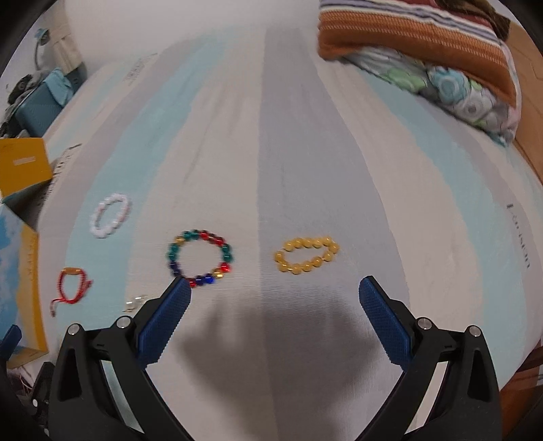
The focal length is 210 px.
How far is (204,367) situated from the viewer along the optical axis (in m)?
0.145

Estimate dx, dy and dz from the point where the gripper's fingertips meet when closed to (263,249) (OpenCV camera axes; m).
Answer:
(-0.015, -0.009, 0.073)

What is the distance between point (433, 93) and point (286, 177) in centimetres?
60.2

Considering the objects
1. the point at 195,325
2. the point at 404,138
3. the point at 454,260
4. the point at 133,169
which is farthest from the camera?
the point at 404,138

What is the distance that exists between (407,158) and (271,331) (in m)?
0.315

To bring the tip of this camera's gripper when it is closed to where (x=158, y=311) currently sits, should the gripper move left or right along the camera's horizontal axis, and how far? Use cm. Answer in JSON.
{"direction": "left", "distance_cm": 5.2}

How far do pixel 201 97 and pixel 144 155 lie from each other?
193 mm

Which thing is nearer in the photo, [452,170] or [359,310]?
[359,310]

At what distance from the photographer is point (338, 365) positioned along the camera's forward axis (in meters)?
0.149

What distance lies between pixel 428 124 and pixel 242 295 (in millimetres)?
516

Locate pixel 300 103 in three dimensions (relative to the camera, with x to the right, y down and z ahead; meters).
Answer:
(0.045, -0.226, 0.353)

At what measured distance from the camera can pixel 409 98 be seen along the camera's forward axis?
16.77 inches

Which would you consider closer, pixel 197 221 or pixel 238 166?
pixel 197 221

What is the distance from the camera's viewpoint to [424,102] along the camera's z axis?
42.6cm

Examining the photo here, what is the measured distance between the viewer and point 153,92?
417mm

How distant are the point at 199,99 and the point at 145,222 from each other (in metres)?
0.302

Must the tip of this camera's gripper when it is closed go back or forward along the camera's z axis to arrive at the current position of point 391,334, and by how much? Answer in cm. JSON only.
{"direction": "back", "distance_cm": 6.0}

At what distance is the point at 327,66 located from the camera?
1.582ft

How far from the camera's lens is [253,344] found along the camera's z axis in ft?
0.520

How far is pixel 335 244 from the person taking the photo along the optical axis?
0.665ft

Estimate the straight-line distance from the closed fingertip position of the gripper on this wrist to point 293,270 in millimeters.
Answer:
64

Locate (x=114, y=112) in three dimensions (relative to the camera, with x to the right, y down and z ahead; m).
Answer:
(-0.452, -0.304, 0.390)

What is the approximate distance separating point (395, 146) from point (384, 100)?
0.647 ft

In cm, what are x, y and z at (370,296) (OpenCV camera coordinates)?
(4.9, 3.9, 9.7)

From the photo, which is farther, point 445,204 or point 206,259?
point 445,204

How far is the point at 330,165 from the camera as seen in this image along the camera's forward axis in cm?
26.3

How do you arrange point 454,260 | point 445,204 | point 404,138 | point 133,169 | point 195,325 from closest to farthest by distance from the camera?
point 195,325 < point 454,260 < point 445,204 < point 133,169 < point 404,138
